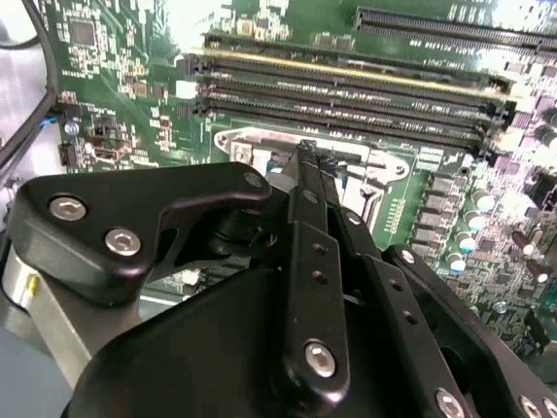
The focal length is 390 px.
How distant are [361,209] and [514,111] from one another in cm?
8.7

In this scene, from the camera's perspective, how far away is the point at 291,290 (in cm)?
7.5

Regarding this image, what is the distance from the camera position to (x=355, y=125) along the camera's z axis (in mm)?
188

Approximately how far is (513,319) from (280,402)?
0.231m

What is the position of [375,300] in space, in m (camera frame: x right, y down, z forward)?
(0.022, 0.021, 0.088)

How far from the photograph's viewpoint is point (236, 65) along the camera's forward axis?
0.181 m

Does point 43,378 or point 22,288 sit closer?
point 22,288

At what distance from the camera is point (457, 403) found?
67 millimetres

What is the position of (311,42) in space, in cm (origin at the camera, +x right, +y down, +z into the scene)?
(1.5, -7.7, 17.5)

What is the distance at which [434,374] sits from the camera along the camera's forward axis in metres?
0.071

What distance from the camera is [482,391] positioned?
8.6 centimetres

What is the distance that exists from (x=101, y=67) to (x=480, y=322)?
0.659 feet

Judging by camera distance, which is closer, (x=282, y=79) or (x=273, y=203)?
(x=273, y=203)

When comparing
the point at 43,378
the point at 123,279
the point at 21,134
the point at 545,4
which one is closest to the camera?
the point at 123,279

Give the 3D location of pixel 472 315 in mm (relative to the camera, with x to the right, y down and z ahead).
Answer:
(53, 29, 105)

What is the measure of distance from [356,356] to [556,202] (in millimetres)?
163

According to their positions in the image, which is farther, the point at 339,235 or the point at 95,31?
the point at 95,31

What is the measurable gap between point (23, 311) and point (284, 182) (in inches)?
3.24

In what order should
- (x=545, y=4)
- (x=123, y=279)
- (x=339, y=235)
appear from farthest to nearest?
(x=545, y=4), (x=339, y=235), (x=123, y=279)

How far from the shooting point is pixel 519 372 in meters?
0.087

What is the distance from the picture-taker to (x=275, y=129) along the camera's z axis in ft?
0.646

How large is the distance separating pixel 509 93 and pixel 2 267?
18.1cm

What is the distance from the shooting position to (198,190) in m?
0.096
